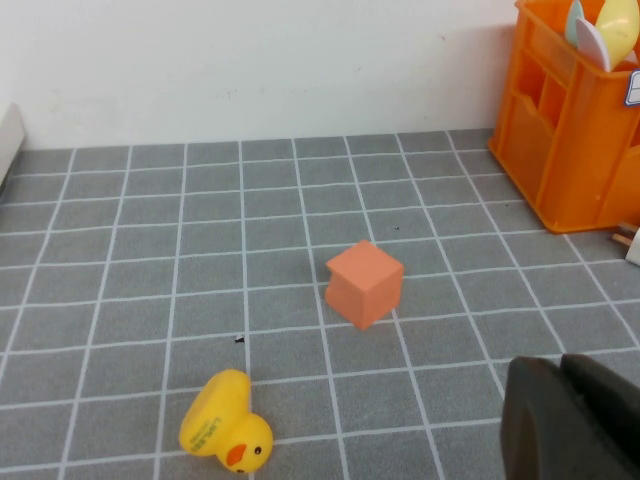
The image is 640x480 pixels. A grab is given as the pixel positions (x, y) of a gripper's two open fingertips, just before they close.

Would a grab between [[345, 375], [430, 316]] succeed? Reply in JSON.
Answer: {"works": false, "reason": "misses"}

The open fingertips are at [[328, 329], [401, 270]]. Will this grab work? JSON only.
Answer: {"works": true}

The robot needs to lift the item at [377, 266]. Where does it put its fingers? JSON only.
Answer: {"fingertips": [[321, 278], [390, 324]]}

